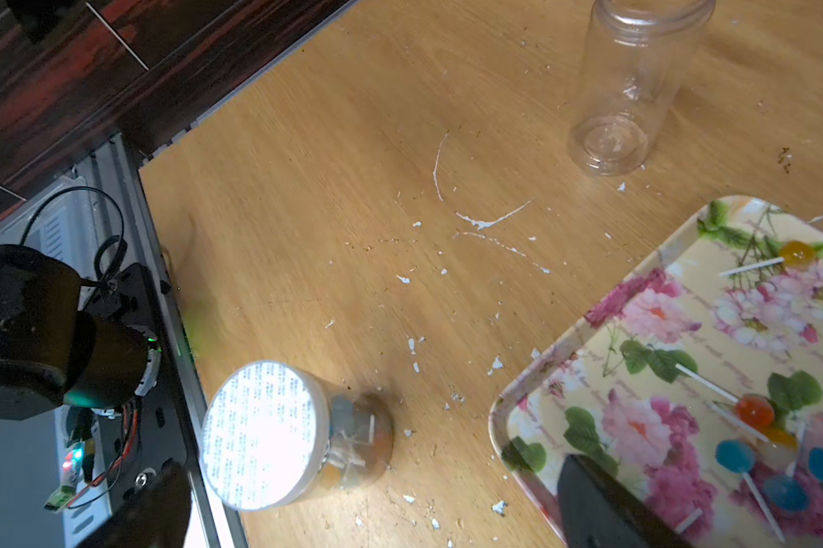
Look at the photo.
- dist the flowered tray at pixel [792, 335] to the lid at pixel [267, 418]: 27.7 cm
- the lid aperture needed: 5.5 cm
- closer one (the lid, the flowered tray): The lid
